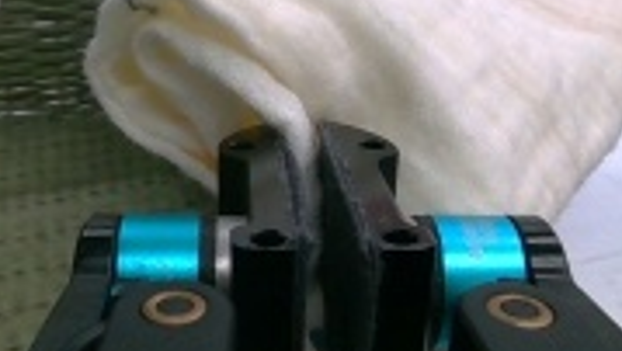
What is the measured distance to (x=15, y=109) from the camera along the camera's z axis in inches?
17.80

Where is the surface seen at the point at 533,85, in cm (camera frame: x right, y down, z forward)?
(5.1, -2.1, 18.3)

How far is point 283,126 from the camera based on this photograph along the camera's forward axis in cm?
12.5

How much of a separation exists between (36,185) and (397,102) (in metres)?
0.30

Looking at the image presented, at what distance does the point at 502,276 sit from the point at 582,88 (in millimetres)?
123

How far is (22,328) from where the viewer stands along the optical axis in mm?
321

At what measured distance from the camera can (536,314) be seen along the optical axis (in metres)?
0.07

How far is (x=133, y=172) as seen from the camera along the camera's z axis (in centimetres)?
42.7

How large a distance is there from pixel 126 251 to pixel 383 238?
0.03 metres

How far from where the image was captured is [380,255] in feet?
0.26

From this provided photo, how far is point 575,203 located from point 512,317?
1.410ft

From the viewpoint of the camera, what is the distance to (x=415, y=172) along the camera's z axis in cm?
15.0

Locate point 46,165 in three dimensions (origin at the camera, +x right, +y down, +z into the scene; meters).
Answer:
(-0.153, -0.006, 0.421)

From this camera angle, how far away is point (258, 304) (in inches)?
3.22

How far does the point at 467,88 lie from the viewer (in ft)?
0.55

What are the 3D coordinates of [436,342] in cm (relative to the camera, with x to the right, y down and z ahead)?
(1.3, 1.8, 8.4)
